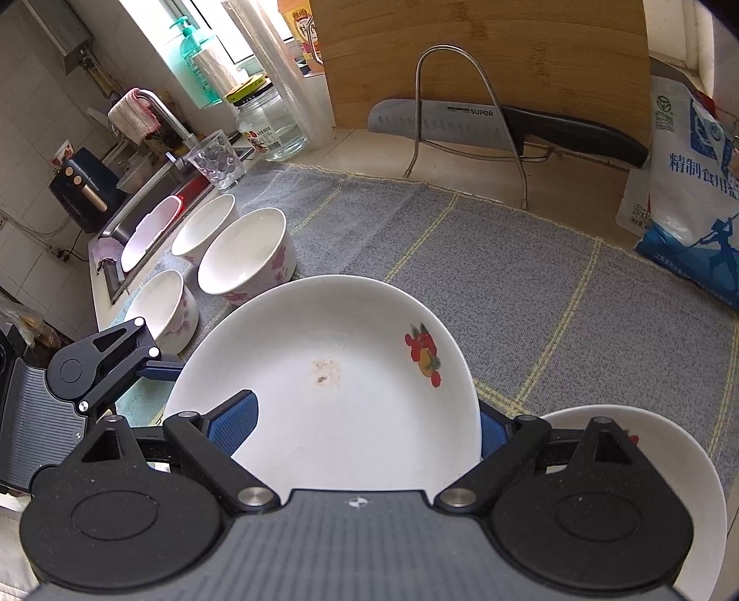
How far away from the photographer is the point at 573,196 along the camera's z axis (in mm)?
263

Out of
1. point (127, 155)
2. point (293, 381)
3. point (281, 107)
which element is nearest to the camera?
point (293, 381)

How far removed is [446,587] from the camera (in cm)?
3.6

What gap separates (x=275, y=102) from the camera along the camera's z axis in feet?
1.509

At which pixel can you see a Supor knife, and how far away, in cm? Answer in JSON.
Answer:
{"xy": [499, 124], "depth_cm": 24.8}

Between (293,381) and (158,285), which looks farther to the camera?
(158,285)

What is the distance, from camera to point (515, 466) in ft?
0.214

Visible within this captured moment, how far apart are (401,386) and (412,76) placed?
29.9 centimetres

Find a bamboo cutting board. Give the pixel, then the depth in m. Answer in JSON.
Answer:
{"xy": [508, 55], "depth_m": 0.206}

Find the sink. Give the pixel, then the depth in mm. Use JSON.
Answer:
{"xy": [138, 198], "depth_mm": 965}

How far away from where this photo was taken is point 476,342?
0.233 meters

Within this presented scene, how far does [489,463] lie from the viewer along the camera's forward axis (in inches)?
2.64

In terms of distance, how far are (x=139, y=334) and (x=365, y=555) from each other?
0.726 feet

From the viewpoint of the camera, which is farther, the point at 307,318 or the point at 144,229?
the point at 144,229

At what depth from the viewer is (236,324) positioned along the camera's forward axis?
174 mm

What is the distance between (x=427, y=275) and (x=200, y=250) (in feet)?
0.870

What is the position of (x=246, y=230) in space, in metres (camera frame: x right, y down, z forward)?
(-0.122, -0.095, 0.363)

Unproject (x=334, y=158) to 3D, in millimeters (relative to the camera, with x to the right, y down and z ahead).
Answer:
(-33, -230, 464)

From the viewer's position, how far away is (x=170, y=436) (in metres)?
0.078

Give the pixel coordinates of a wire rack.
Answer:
[462,101]

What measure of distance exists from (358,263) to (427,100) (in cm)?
17.6
